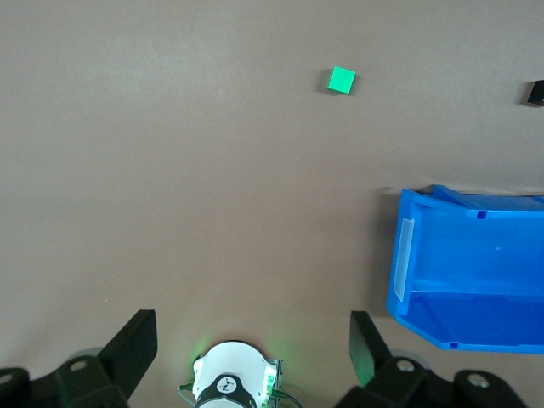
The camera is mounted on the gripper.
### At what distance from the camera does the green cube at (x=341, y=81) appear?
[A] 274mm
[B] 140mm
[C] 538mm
C

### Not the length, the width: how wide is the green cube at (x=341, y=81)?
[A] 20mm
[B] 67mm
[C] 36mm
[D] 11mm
C

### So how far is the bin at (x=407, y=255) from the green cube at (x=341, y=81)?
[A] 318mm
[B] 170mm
A

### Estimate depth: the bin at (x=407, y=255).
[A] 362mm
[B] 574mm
B

